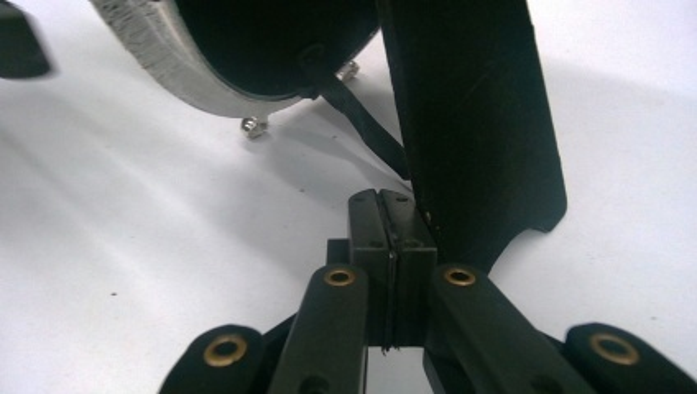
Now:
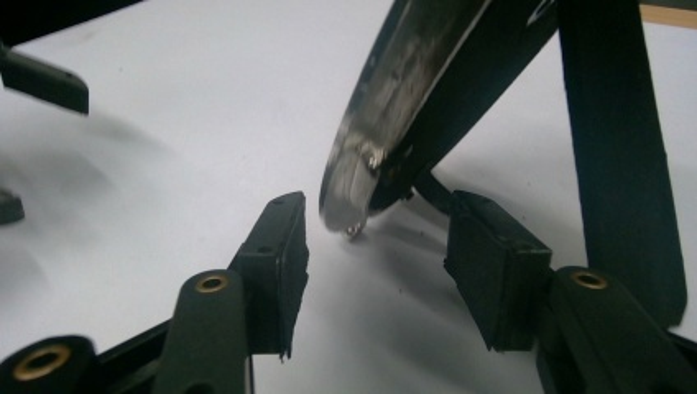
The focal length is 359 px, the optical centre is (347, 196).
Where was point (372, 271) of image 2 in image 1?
[276, 173]
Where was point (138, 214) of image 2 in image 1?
[44, 125]
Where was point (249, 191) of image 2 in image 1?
[163, 102]
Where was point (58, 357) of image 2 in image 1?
on the gripper
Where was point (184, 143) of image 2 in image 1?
[101, 57]
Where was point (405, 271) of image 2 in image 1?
[309, 173]
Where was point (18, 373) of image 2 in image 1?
on the gripper
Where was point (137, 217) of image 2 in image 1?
[42, 129]
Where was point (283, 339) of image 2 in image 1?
on the gripper
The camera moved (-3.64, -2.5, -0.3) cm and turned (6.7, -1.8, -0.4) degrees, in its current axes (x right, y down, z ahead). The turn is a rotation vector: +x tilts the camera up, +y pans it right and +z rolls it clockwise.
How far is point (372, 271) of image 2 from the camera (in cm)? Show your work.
Same point in image 1: (276, 173)
Lens distortion: small
With the camera's turn undone = (276, 173) rotated by (-6.7, 1.8, 0.4) degrees = (288, 215)
Shift in x = 288 - 372 = -84 px
Pixels from centre = 288 - 347 = -59 px
Depth = (focal length * move right - pixels from centre * move ahead) / shift = (359 * (-3.64) - (-59) * (-0.3)) / (-84) = (-1306.76 - 17.7) / (-84) = -1324.46 / (-84) = 15.8 cm
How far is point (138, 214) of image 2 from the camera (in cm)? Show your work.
Same point in image 1: (44, 125)
Lens distortion: small
With the camera's turn undone = (44, 125) rotated by (-6.7, 1.8, 0.4) degrees = (68, 167)
Shift in x = 68 - 138 = -70 px
Pixels from centre = 68 - 347 = -279 px
Depth = (focal length * move right - pixels from centre * move ahead) / shift = (359 * (-3.64) - (-279) * (-0.3)) / (-70) = (-1306.76 - 83.7) / (-70) = -1390.46 / (-70) = 19.9 cm
